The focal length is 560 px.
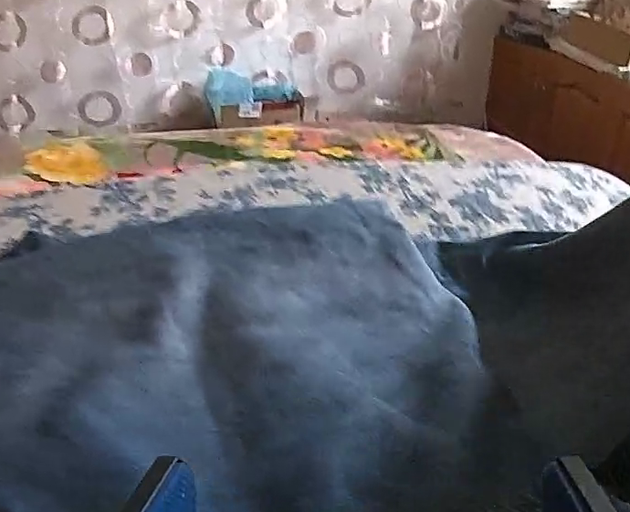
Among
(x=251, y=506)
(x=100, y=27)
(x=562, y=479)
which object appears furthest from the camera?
(x=100, y=27)

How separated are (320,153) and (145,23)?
39.74 inches

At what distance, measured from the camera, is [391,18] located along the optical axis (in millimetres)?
2059

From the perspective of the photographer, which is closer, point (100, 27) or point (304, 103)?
point (100, 27)

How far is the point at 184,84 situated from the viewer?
2017 mm

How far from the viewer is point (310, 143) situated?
140.6 cm

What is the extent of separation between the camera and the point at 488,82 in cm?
227.1

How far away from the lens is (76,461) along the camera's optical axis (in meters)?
0.189

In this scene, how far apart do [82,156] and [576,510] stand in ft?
4.386

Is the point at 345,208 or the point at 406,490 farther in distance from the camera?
the point at 345,208

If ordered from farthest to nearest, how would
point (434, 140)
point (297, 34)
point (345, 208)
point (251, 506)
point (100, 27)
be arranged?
point (297, 34), point (100, 27), point (434, 140), point (345, 208), point (251, 506)

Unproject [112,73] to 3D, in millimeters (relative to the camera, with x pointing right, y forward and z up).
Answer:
(-744, 1912, 678)

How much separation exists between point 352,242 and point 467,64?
7.008ft

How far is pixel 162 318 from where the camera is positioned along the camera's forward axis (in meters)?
0.260

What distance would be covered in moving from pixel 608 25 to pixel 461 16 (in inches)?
24.79

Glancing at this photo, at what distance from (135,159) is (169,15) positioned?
908 millimetres

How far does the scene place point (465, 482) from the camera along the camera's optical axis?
0.198 m

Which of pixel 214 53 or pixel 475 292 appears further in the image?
pixel 214 53

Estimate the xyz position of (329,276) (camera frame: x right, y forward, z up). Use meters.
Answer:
(0.007, 0.300, -0.011)

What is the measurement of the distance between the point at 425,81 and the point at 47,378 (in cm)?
219.6

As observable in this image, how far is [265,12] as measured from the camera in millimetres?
1977

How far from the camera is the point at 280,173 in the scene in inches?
20.06

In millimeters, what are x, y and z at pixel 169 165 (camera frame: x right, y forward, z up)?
(-326, 1229, 204)
